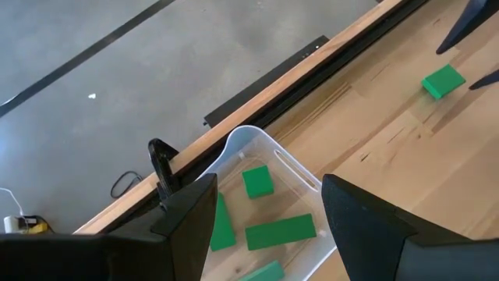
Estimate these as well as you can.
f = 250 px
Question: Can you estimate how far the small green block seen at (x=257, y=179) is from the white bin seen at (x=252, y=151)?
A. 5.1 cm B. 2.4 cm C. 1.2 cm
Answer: A.

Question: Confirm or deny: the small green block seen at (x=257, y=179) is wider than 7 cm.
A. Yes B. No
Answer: B.

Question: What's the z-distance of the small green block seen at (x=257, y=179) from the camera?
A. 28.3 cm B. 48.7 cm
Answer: A.

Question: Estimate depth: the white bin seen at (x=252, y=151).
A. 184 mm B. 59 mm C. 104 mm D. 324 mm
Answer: D.

